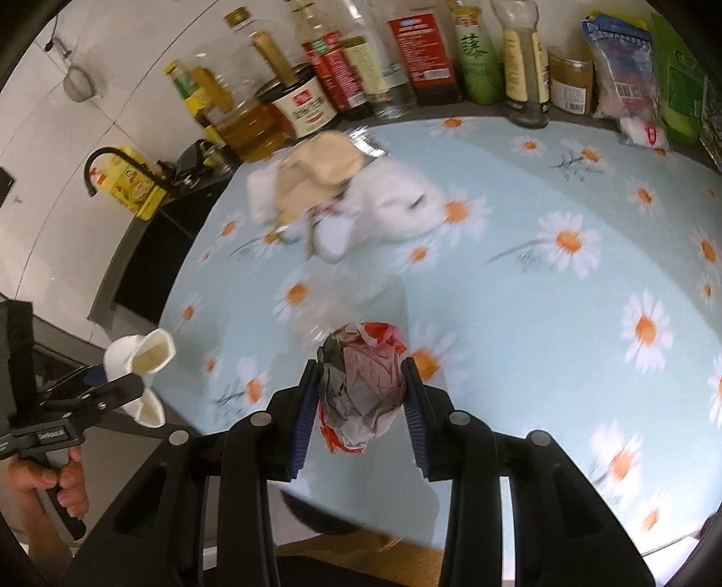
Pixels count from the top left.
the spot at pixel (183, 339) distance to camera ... 30.9 centimeters
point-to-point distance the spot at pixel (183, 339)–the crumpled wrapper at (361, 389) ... 31.2 centimeters
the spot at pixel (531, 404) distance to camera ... 14.4 centimeters
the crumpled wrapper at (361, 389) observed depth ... 9.8 centimeters
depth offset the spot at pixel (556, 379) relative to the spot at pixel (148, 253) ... -48.3 centimeters
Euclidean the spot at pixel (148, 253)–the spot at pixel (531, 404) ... 88.6 centimeters
